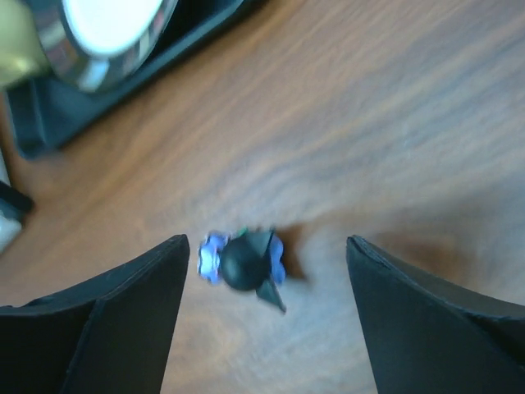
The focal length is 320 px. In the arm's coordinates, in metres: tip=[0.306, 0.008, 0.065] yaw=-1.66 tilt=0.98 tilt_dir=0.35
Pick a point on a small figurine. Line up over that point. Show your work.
Small figurine: pixel (243, 258)
Going straight down, the gripper lands at: (315, 229)
Gap right in the image ≈ -0.031 m
Gap up in the image ≈ -0.016 m
Image right, in the arm's axes = (cos(yaw), sin(yaw)) = (cos(-1.66), sin(-1.66)) = (-0.089, -0.996)
Image up, in the arm's axes = (-sin(yaw), cos(yaw)) = (0.996, -0.089)
Move = gap right · image right + gap up · image up = -0.031 · (-0.089, -0.996) + (-0.016) · (0.996, -0.089) = (-0.013, 0.032) m
Target = tip + move = (0.306, 0.008) + (-0.013, 0.032) = (0.293, 0.040) m
Distance to move = √((-0.013)² + 0.032²) = 0.035 m
Lined up to begin with (within 0.02 m)? 0.035 ≥ 0.02, so no
